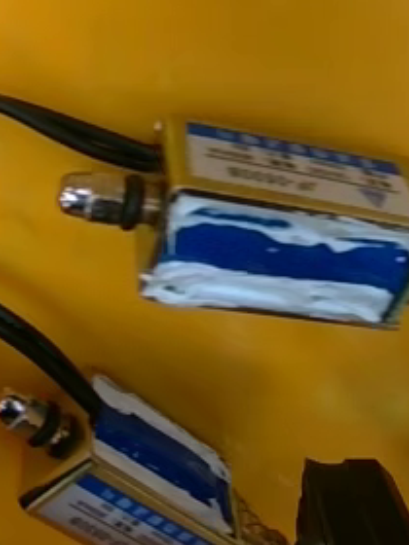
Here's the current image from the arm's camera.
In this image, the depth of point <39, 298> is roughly 4 in.
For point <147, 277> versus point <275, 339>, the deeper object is point <275, 339>.
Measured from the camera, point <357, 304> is 3 in away.
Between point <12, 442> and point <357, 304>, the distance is 2 in.
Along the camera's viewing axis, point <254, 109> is 3 in out.
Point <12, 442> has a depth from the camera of 5 in.
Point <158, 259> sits 3 in from the camera.
